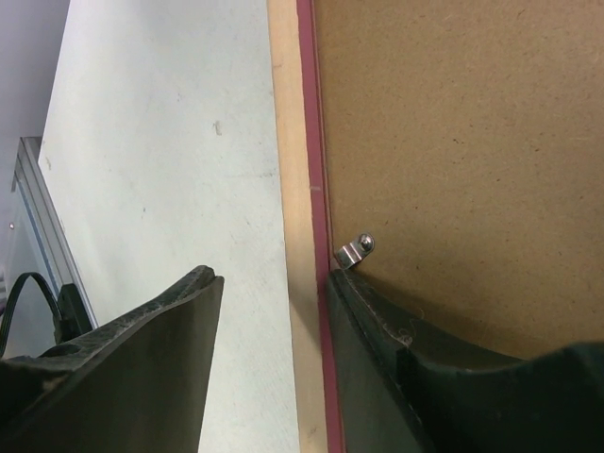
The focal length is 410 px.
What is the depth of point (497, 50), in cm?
10.8
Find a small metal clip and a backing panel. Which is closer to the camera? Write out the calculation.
Small metal clip: pixel (353, 249), depth ≈ 14.4 cm
Backing panel: pixel (497, 142), depth ≈ 10.9 cm
Compare the depths: 10.9 < 14.4
Closer to the camera: backing panel
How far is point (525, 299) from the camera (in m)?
0.107
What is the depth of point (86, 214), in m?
0.354
